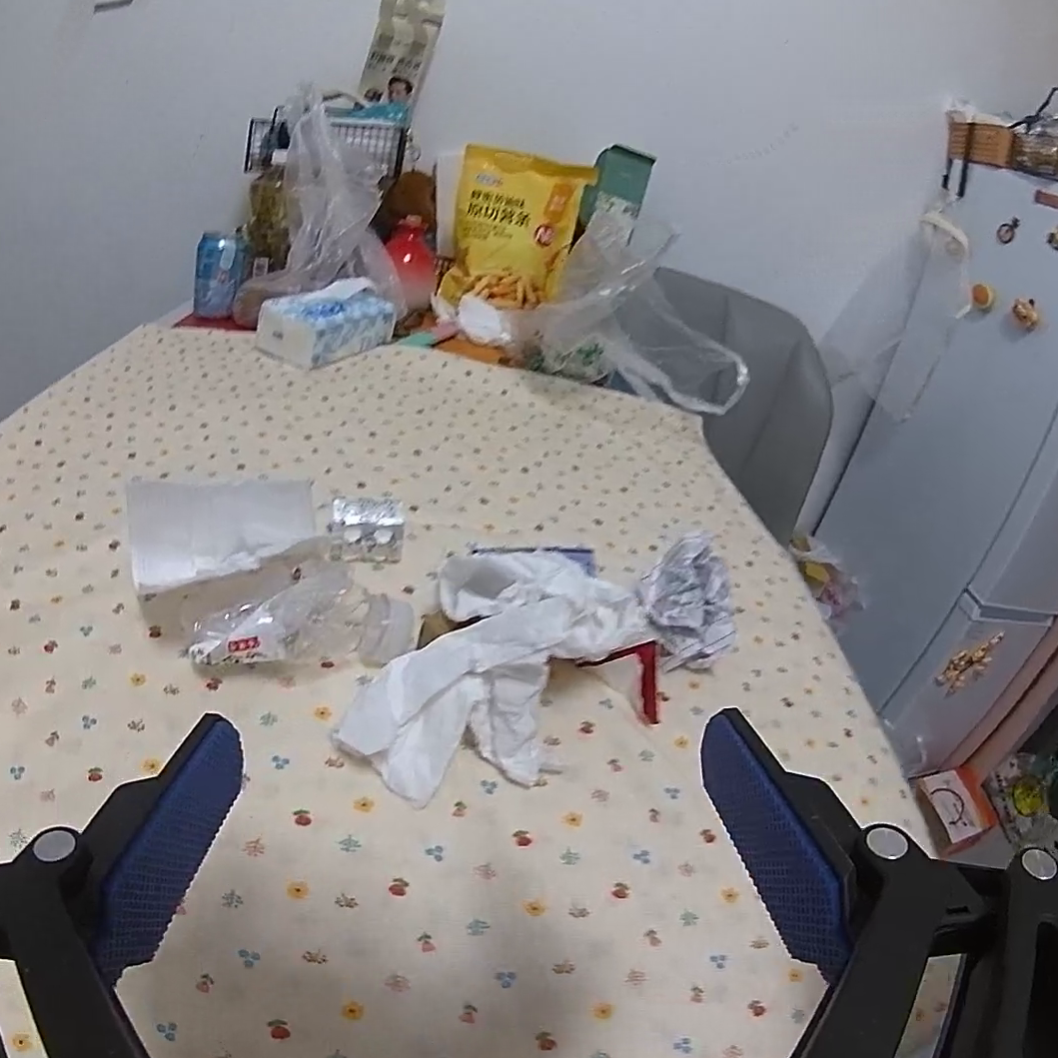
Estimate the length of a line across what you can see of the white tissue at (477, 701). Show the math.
Physical span ≈ 12.4 cm
Endpoints: (412, 802), (571, 561)
Apparent span = √((571 − 412)² + (802 − 561)²) = 289 px
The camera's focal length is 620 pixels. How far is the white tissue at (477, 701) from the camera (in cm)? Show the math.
Depth = focal length × physical span / apparent span = 620 × 12.4 / 289 = 26.6 cm
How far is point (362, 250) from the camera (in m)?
0.744
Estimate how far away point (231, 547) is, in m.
0.260
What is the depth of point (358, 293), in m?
0.629
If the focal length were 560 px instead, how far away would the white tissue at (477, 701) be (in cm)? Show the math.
Depth = focal length × physical span / apparent span = 560 × 12.4 / 289 = 24.0 cm
